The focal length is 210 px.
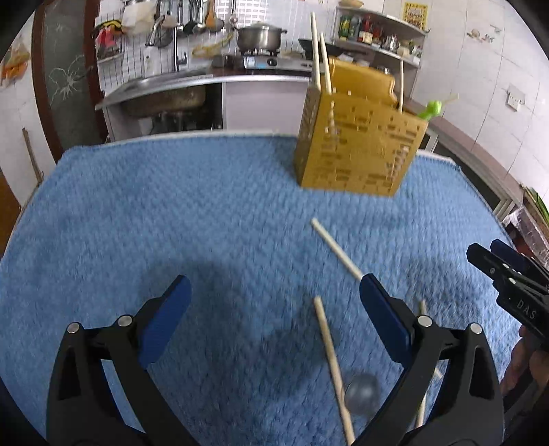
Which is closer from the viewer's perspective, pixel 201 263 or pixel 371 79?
pixel 201 263

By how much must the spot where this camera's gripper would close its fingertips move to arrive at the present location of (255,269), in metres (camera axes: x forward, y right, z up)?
(0.057, -0.017, -0.011)

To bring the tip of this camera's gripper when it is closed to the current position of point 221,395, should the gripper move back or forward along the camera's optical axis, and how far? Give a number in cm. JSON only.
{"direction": "back", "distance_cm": 2.0}

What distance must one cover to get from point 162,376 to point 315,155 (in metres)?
0.268

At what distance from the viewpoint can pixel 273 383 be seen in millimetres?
122

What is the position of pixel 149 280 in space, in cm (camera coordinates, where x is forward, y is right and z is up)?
(16.5, -11.5, -5.6)

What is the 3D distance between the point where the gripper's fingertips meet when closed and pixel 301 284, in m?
0.062

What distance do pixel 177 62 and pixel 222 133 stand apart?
1.099 m

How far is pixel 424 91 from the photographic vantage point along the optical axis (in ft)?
3.712

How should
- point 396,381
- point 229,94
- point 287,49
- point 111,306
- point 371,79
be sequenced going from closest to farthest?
1. point 396,381
2. point 111,306
3. point 371,79
4. point 229,94
5. point 287,49

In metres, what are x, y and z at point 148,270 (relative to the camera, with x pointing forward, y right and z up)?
(0.171, -0.119, -0.048)

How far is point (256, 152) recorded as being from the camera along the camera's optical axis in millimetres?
321

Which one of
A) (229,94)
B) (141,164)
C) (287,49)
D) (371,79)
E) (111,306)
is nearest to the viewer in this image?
(111,306)

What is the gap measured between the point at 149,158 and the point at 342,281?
328 millimetres

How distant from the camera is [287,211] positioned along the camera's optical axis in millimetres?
241

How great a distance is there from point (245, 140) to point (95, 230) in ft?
0.895

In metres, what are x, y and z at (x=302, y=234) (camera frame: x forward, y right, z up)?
(0.221, 0.030, -0.016)

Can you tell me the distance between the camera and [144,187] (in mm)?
247

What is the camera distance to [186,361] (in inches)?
4.91

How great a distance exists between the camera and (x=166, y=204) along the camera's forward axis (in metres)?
0.229

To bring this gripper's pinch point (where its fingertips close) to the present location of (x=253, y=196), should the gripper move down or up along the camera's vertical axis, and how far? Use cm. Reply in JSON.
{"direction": "up", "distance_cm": 6.2}

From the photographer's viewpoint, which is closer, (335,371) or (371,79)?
(335,371)

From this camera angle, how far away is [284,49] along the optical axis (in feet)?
3.903

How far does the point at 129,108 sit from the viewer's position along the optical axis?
0.752 m

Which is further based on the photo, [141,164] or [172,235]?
[141,164]

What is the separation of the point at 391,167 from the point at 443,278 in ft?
0.532

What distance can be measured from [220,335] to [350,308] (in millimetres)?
113
